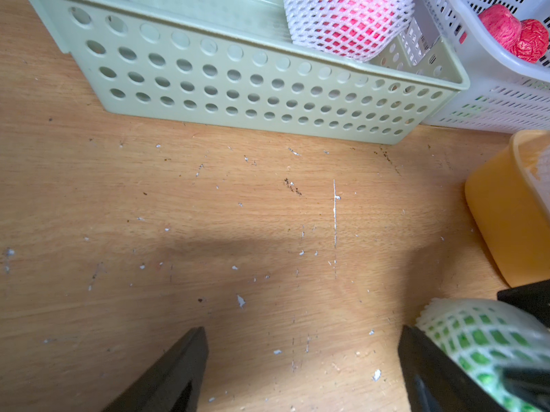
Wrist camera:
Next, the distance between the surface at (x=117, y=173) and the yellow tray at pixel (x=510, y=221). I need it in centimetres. Looks like 32.7 cm.
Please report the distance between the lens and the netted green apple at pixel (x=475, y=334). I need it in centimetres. About 11.6 cm from the camera.
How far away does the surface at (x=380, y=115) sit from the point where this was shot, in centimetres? About 19.7 cm from the camera.
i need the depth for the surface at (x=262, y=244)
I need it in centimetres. Roughly 17.5 cm from the viewpoint.
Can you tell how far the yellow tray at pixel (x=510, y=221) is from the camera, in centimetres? I'd say 19.0 cm.
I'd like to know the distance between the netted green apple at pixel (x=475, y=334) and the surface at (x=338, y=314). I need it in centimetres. roughly 8.2 cm
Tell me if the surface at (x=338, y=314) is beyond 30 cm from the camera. no
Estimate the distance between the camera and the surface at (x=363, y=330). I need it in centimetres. 16.6 cm from the camera.
